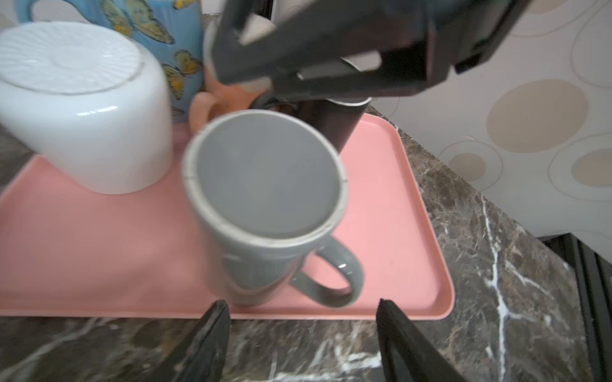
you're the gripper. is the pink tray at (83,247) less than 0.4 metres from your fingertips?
Yes.
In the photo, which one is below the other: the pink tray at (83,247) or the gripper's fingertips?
The gripper's fingertips.
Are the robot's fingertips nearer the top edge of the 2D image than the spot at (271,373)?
Yes.
